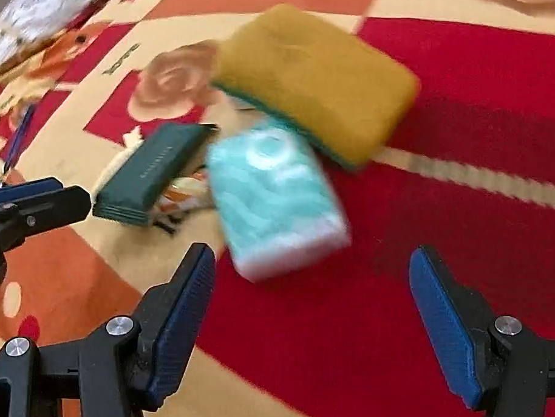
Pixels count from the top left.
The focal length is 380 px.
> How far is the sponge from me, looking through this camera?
approximately 18.6 centimeters
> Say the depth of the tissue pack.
approximately 16.7 centimeters
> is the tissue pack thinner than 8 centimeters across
yes
